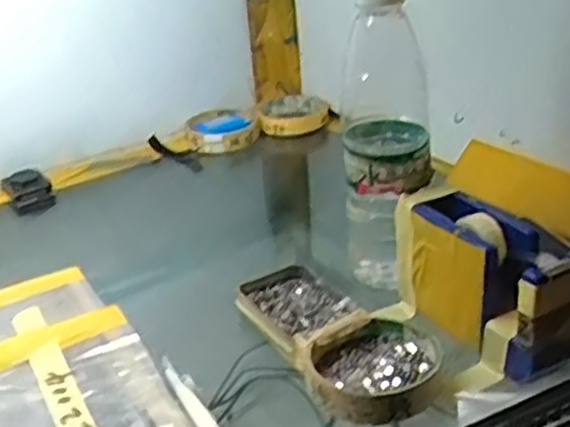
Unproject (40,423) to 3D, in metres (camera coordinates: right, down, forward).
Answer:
(-0.149, 0.128, 0.479)

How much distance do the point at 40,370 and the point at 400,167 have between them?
28.1cm

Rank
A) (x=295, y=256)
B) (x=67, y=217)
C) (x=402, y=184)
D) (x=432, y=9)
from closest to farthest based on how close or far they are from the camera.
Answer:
(x=402, y=184), (x=432, y=9), (x=67, y=217), (x=295, y=256)

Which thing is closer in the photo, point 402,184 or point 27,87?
point 402,184

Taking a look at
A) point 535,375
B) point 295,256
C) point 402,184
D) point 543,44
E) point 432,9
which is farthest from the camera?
point 295,256

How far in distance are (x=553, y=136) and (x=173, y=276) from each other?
0.48 meters

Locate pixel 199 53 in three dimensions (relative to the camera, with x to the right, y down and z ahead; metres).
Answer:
(-0.111, -0.207, 1.014)

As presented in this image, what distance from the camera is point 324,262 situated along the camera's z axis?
42.77 inches

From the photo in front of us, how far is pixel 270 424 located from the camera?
0.72m

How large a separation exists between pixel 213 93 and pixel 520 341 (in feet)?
2.18

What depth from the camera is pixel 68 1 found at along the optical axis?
1100mm

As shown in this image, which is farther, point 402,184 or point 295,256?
point 295,256

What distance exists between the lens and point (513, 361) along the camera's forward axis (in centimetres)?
47.6

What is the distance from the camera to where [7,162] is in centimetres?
125.4

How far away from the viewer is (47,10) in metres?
1.12

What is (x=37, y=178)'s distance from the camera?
0.81m

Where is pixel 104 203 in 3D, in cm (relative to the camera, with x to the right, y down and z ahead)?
(-21.2, -1.1, 92.2)

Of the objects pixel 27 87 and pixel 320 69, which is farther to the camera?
pixel 27 87

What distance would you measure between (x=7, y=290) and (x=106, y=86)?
562 mm

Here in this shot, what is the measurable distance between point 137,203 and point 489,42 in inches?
17.37

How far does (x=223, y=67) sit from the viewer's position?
1.00m

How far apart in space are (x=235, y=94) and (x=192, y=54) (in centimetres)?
7.7

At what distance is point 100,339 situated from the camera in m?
0.55
